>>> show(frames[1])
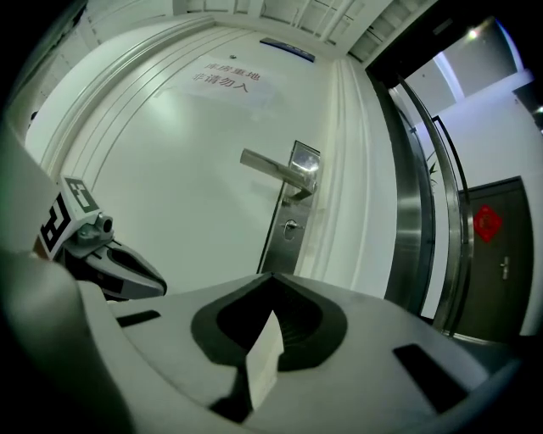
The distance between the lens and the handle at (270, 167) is 18.4 cm.
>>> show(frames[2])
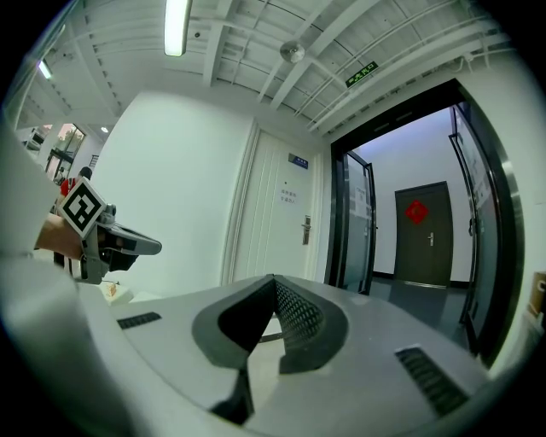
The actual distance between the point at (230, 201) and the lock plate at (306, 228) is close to 89.3 cm.
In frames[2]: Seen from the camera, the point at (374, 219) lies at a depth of 179.3 cm.
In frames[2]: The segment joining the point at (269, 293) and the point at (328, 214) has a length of 169.1 cm.
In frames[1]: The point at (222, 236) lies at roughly 22.1 cm from the camera.
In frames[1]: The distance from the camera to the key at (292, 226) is 24.5 cm.
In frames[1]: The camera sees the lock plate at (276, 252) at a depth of 23.3 cm.
